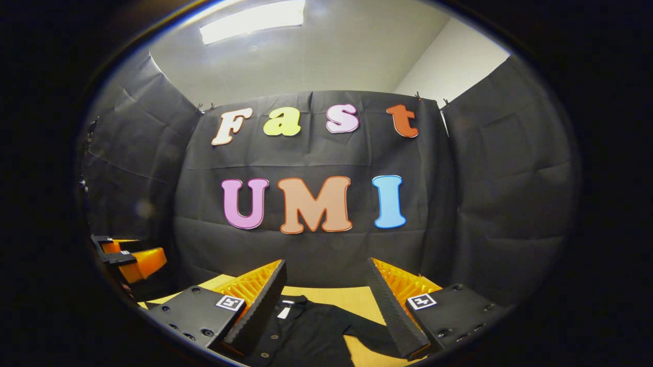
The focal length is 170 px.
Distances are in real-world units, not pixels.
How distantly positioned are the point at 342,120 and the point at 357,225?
0.68m

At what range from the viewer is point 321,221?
0.80 meters

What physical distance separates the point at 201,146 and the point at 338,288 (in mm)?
1179

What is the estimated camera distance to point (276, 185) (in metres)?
0.83

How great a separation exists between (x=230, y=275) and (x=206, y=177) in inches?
24.66

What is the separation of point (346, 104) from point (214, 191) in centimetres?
97.9

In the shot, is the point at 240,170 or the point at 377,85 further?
the point at 377,85

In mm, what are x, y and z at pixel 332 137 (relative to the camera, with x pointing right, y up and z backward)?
(33, 291, -928)

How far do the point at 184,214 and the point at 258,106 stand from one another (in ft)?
2.82

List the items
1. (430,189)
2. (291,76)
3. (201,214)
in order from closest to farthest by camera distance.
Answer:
(201,214), (430,189), (291,76)

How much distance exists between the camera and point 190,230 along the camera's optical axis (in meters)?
0.66

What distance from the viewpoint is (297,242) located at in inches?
30.35

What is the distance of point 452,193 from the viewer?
35.39 inches

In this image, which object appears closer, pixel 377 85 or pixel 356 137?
pixel 356 137

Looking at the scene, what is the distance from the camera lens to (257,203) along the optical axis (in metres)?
0.79

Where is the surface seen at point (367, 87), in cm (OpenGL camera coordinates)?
(62.6, 168.6, -219.7)

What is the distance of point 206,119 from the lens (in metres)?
0.83

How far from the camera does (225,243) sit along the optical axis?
71.3 cm

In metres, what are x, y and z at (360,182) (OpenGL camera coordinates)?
(0.175, 0.006, -0.863)

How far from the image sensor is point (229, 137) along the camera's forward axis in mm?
832

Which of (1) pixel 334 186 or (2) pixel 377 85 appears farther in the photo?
(2) pixel 377 85

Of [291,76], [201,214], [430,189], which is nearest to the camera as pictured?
[201,214]

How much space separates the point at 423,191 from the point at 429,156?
0.845ft
